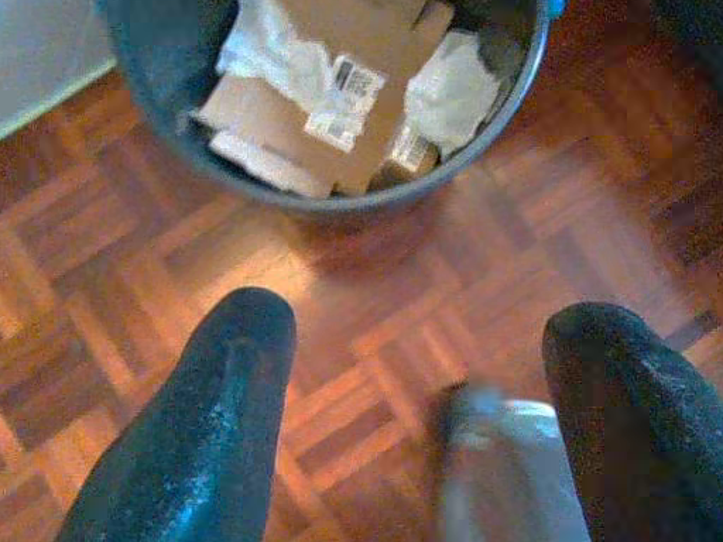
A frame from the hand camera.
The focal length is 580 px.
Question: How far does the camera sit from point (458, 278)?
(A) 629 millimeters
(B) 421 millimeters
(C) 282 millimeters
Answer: (A)

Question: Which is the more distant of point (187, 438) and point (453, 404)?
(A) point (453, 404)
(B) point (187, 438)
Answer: (A)

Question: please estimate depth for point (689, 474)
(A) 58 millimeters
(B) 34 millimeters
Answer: (A)

